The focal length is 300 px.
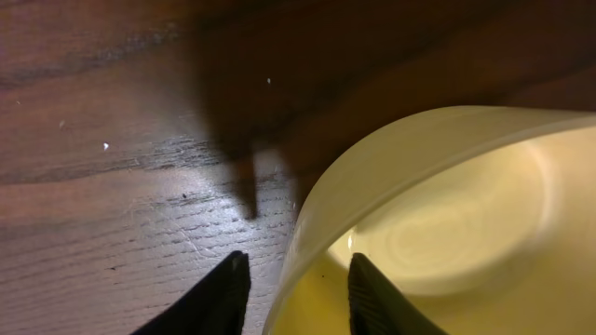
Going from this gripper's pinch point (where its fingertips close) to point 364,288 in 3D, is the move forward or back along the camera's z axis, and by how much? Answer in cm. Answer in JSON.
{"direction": "back", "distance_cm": 2.2}

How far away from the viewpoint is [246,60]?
0.085 metres

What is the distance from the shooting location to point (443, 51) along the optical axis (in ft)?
0.285

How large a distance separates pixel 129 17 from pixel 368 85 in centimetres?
6.7

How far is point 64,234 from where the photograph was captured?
10.7 cm

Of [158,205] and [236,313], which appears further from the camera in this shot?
[158,205]

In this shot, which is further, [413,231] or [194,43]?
[413,231]

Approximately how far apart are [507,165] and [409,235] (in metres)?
0.039

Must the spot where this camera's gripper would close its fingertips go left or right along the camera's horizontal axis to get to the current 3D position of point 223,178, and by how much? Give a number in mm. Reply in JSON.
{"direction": "left", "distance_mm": 24}

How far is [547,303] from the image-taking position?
0.102m

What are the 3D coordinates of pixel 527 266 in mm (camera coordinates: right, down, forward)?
(83, 36, 107)

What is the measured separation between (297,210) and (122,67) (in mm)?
70

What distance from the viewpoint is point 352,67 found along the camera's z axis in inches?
3.43

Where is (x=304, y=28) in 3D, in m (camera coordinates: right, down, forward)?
(0.003, -0.037, 0.082)

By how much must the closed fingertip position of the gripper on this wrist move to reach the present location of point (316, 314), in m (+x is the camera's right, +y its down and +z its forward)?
(0.007, 0.016, 0.008)

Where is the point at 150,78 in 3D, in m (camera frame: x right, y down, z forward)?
(-0.041, -0.025, 0.085)

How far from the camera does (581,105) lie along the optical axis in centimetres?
9.8

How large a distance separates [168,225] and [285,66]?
0.069m

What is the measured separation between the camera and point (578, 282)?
9.7cm

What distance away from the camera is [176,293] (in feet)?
0.403

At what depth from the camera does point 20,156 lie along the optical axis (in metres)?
0.093

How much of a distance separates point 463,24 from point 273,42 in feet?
0.175

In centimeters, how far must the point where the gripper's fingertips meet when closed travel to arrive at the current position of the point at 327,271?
1.9

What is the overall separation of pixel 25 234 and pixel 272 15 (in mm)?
113
